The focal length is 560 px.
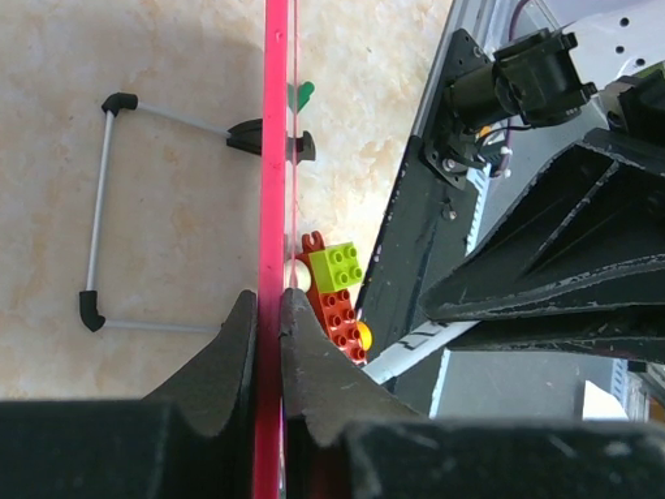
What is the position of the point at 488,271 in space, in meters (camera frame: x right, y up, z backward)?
(0.054, -0.008, -0.204)

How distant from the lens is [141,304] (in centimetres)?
35.9

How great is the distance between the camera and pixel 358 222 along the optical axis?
1.695 ft

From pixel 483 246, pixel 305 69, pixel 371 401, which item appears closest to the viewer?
pixel 371 401

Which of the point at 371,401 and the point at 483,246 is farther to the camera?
the point at 483,246

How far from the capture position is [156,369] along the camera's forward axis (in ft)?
1.182

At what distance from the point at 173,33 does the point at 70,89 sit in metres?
0.097

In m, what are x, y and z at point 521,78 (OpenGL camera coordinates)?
(0.175, 0.160, -0.542)

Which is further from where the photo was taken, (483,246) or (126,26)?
(126,26)

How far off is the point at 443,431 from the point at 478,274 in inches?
7.00

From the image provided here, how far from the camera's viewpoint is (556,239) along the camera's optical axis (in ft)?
0.626

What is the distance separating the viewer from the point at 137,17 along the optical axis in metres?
0.383

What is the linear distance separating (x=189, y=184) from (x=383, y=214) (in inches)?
8.24

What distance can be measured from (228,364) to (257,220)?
34.6 cm

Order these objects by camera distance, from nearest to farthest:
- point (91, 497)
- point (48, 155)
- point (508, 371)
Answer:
point (91, 497)
point (48, 155)
point (508, 371)

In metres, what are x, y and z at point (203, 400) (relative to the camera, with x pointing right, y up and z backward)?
(-0.018, -0.021, -0.077)

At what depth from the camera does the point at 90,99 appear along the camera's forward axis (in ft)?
1.150

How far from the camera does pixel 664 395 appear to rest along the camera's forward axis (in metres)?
0.874

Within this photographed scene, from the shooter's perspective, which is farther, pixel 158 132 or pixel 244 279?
pixel 244 279

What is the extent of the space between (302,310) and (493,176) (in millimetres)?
598

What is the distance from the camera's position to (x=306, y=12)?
506 mm

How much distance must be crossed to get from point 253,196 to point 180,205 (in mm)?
66

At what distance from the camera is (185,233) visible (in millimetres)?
388
